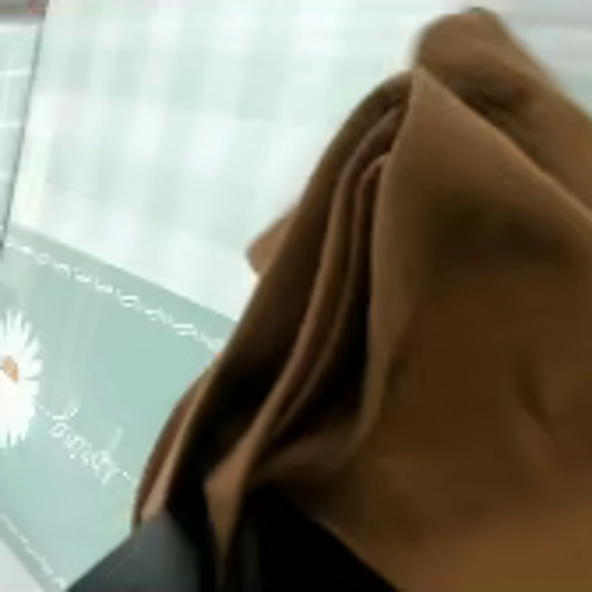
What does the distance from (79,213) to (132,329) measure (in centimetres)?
12.8

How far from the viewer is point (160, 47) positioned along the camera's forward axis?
57.8 centimetres

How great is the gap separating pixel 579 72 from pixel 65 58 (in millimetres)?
469

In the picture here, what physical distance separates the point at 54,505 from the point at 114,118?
1.025 ft

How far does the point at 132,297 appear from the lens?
0.58 metres

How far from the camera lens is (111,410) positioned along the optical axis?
22.99 inches

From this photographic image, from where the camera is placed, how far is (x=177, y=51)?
561 mm

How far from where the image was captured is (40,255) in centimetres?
68.8

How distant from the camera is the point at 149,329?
1.827 ft

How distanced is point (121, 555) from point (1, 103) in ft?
2.37

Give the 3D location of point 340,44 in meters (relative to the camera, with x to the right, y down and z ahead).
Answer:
(0.023, -0.136, 0.451)

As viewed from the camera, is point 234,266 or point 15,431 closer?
point 234,266

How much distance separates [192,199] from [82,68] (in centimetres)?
20.4

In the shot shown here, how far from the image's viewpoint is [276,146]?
18.87 inches

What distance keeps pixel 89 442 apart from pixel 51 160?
25.0 cm

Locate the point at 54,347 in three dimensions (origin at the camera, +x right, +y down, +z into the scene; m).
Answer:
(-0.200, 0.042, 0.656)

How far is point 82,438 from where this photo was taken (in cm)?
61.0

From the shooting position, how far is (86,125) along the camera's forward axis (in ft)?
2.12

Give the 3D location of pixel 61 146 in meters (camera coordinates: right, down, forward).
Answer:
(-0.197, -0.127, 0.673)
